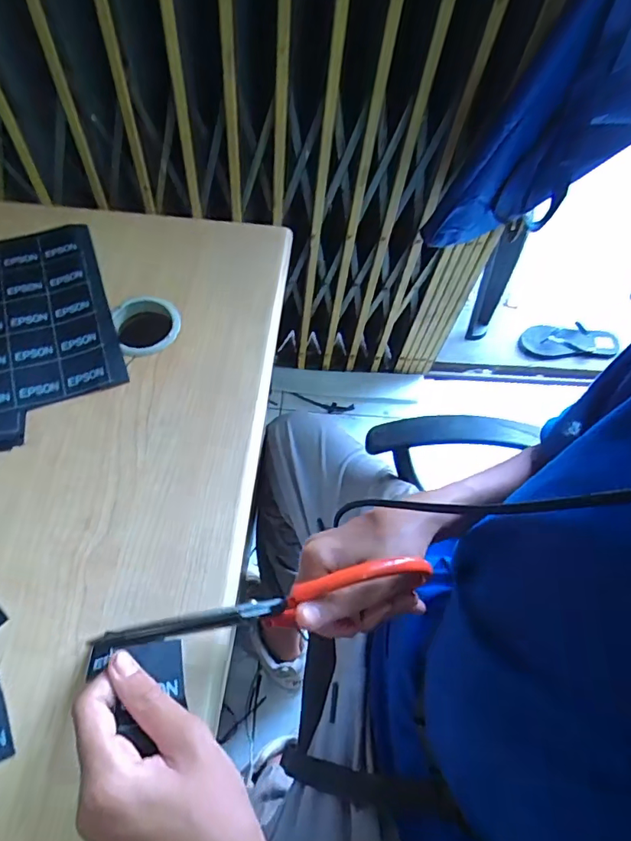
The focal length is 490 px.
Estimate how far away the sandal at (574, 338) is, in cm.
132.0
